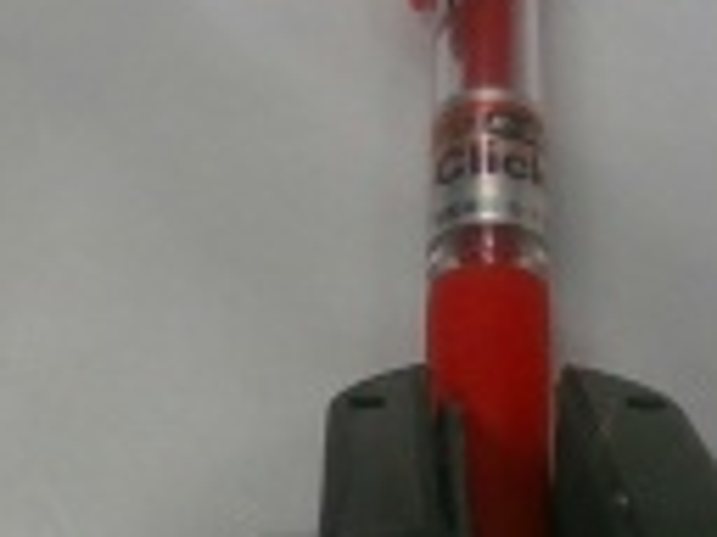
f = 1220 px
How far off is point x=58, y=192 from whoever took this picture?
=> 0.134 m.
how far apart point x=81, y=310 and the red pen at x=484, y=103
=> 0.048 m.
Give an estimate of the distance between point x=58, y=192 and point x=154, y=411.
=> 0.028 m.
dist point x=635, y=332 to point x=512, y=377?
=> 0.035 m.
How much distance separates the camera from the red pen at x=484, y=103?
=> 0.107 m.
